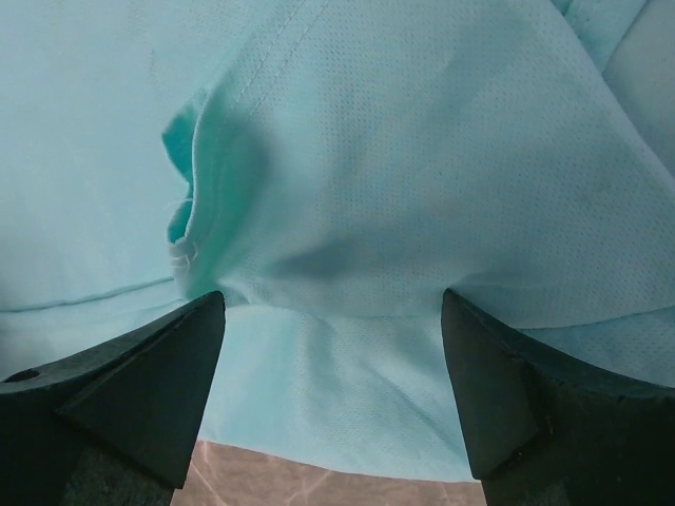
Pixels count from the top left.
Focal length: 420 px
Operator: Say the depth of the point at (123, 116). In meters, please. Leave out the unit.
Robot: 0.170
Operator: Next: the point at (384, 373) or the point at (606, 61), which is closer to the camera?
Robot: point at (606, 61)
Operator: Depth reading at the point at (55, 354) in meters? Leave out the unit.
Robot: 0.296
